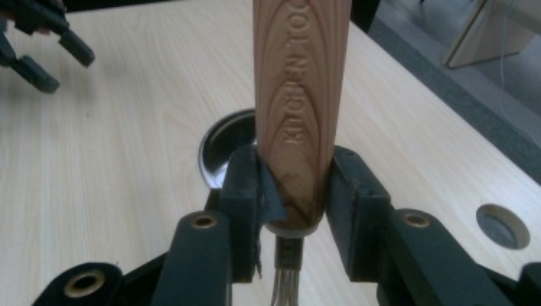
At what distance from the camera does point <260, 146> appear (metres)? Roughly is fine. about 0.09 m
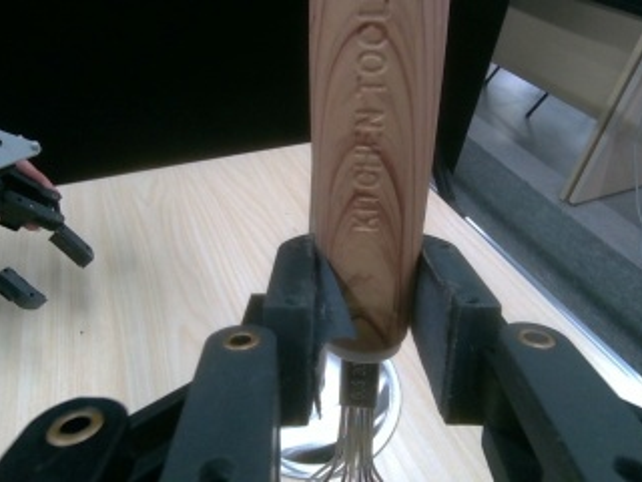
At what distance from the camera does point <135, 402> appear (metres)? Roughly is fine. about 0.35 m
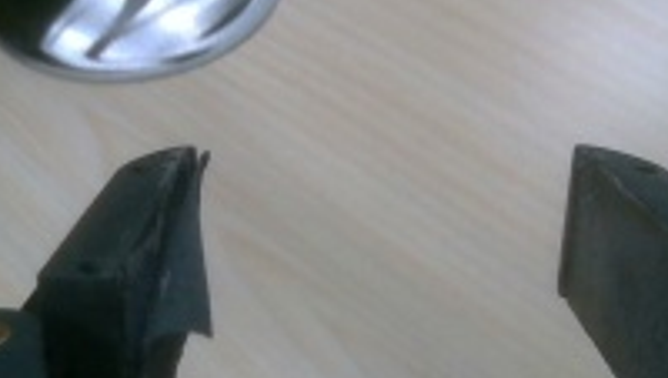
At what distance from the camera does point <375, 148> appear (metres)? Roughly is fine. about 0.30 m
